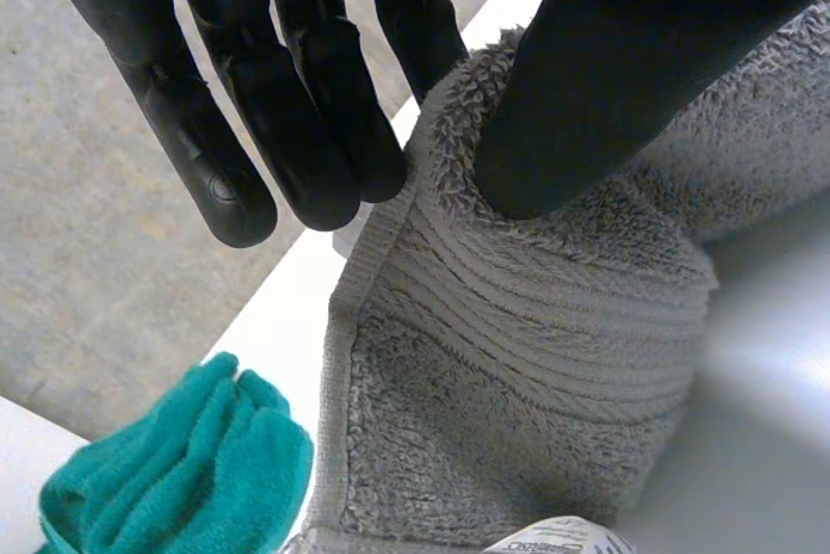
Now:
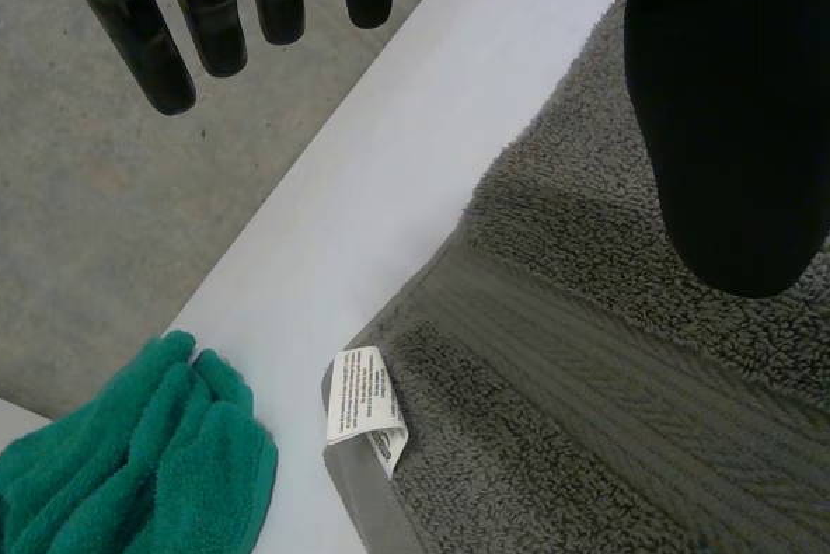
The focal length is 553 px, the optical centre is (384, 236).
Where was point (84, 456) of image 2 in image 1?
[149, 453]
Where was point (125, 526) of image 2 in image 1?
[189, 504]
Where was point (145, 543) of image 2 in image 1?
[205, 517]
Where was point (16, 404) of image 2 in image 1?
[65, 429]
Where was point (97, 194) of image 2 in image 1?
[146, 238]
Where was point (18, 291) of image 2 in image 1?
[73, 324]
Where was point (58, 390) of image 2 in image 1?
[102, 417]
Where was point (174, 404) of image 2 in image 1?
[225, 410]
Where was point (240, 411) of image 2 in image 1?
[281, 414]
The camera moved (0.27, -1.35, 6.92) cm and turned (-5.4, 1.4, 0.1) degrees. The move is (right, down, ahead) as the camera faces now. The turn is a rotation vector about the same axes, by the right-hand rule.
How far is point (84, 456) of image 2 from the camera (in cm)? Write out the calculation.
Same point in image 1: (149, 453)
Lens distortion: small
Corrected for the turn = (149, 453) rotated by (5.4, -1.4, -0.1) degrees = (141, 397)
Shift in y = 397 − 456 = -59 px
Pixels from centre = 397 − 236 = 161 px
Depth = (focal length × move down − pixels from centre × move ahead) / shift = (553 × (-1.35) − 161 × 6.92) / (-59) = (-746.55 − 1114.12) / (-59) = -1860.67 / (-59) = 31.5 cm
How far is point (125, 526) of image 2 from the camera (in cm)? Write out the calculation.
Same point in image 1: (189, 504)
Lens distortion: small
Corrected for the turn = (189, 504) rotated by (5.4, -1.4, -0.1) degrees = (182, 445)
Shift in y = 445 − 526 = -81 px
Pixels from centre = 445 − 236 = 209 px
Depth = (focal length × move down − pixels from centre × move ahead) / shift = (553 × (-1.35) − 209 × 6.92) / (-81) = (-746.55 − 1446.28) / (-81) = -2192.83 / (-81) = 27.1 cm
